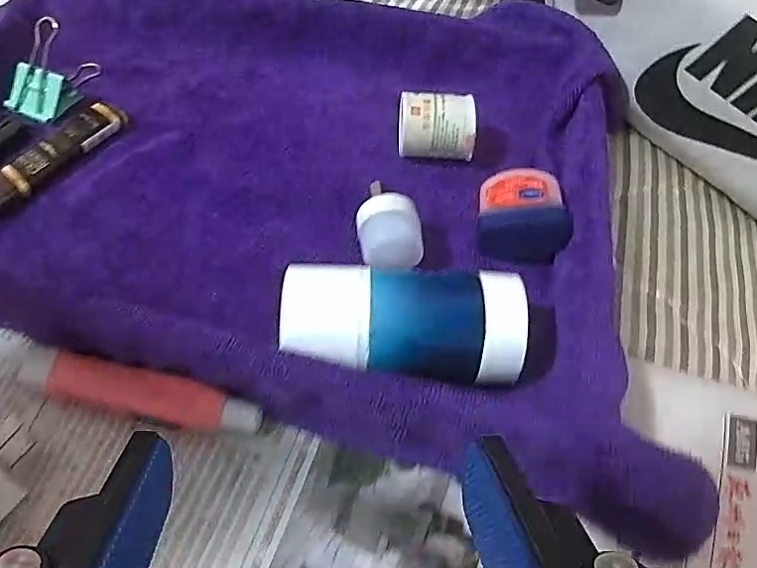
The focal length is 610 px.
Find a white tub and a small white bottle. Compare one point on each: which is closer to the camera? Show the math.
White tub: at (438, 126), depth ≈ 24.9 cm
Small white bottle: at (391, 230), depth ≈ 21.8 cm
Compare the depths: 21.8 < 24.9
Closer to the camera: small white bottle
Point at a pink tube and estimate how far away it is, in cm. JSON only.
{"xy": [148, 389], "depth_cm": 19.6}
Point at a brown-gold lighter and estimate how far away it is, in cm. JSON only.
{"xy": [54, 161], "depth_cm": 26.2}
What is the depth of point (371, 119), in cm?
28.4
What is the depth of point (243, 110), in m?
0.291
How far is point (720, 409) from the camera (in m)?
0.188
